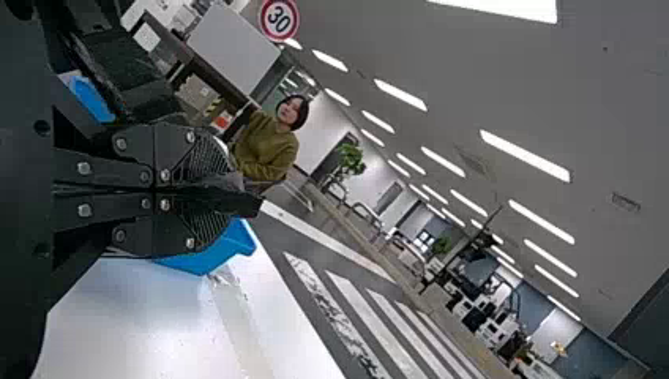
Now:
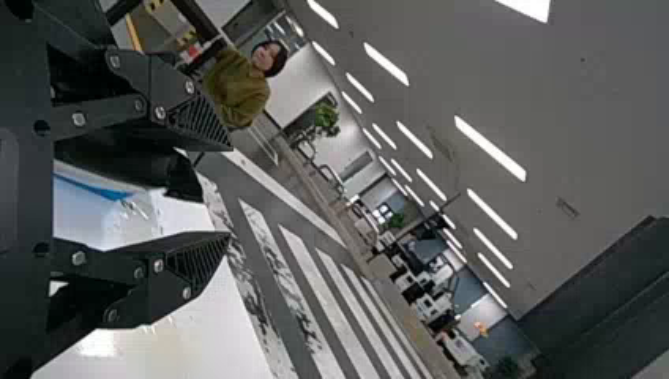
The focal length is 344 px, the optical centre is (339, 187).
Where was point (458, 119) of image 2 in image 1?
[485, 133]
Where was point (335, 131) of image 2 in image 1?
[361, 168]
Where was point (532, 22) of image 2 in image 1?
[540, 25]
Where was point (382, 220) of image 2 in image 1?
[425, 248]
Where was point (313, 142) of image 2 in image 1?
[342, 183]
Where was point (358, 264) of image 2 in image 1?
[412, 298]
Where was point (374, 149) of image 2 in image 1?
[403, 178]
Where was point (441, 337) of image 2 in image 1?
[515, 364]
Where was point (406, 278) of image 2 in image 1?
[463, 305]
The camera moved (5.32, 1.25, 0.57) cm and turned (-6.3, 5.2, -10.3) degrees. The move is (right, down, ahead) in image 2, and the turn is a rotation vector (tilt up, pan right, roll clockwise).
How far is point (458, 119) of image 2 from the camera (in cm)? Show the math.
Match in image 1: (485, 133)
Lens distortion: small
Without the rotation = (485, 133) rotated by (6.3, -5.2, 10.3) degrees = (462, 120)
Shift in x = 462 - 458 = 4 px, too small to triangulate
Depth by eye ≈ 470.7 cm
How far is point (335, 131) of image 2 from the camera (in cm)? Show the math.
Match in image 1: (361, 168)
Lens distortion: small
Without the rotation = (361, 168) rotated by (6.3, -5.2, 10.3) degrees = (336, 131)
Shift in x = 336 - 335 = 1 px, too small to triangulate
Depth by eye ≈ 755.0 cm
